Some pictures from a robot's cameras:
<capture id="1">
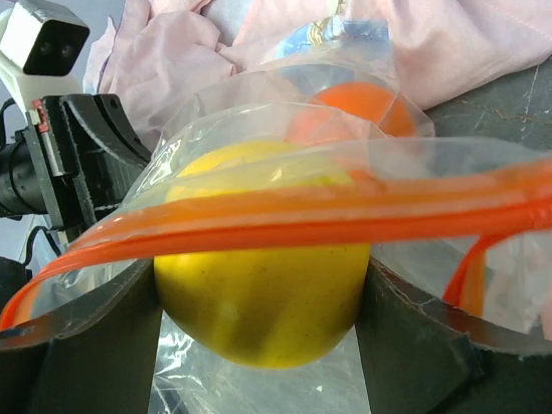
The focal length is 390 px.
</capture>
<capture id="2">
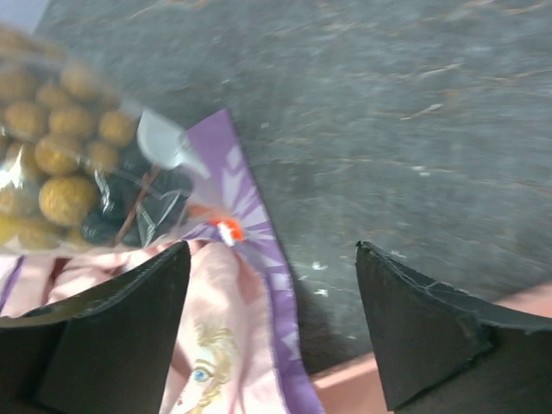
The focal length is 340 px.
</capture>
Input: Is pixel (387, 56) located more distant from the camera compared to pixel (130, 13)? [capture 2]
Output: nope
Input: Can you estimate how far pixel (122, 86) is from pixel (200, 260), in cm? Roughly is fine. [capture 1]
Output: approximately 28 centimetres
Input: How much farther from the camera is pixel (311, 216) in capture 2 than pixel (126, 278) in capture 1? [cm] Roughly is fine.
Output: 22 centimetres
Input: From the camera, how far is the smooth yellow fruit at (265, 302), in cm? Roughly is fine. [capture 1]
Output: approximately 11 centimetres
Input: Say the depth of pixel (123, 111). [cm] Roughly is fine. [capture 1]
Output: approximately 29 centimetres
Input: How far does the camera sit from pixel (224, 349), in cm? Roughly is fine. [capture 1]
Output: approximately 12 centimetres
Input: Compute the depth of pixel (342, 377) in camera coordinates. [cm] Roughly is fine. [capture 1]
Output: approximately 25 centimetres
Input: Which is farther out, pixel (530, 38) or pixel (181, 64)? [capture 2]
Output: pixel (181, 64)
